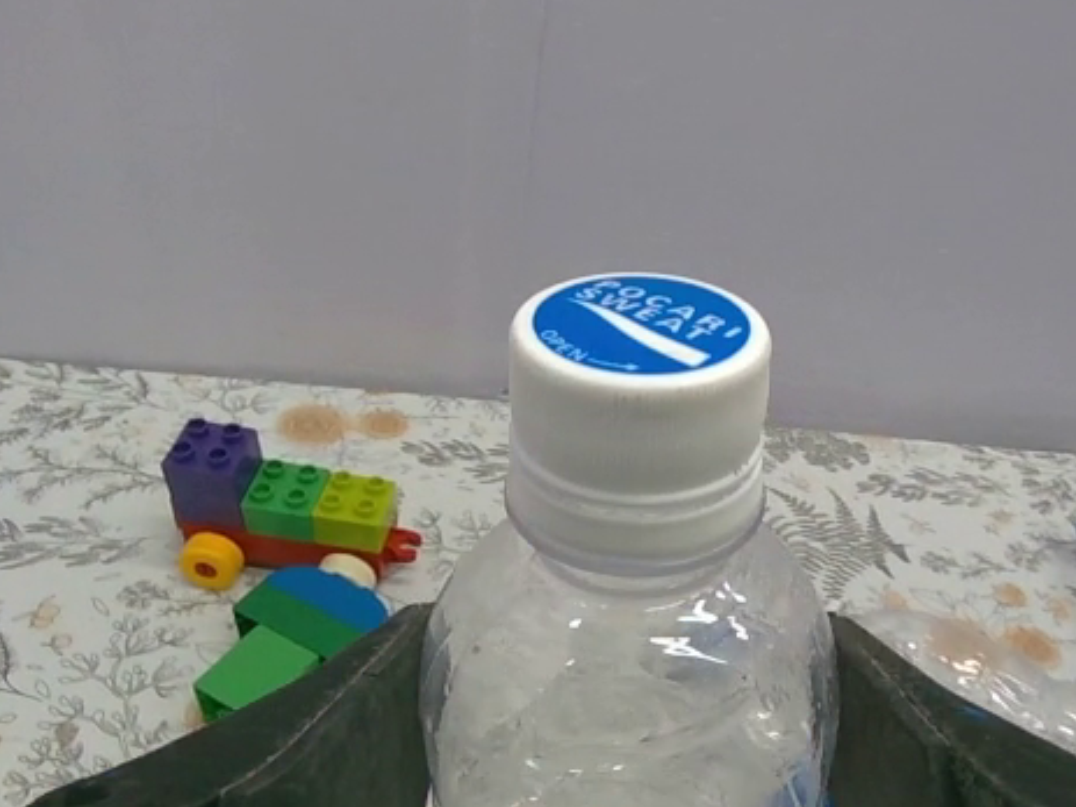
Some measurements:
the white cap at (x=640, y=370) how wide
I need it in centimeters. I'd say 2.7 centimeters.
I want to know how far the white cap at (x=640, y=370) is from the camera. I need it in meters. Its depth is about 0.091 meters.
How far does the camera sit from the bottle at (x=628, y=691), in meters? The depth is 0.110 meters.
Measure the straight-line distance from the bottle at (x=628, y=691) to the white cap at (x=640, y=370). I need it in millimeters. ~40 millimeters
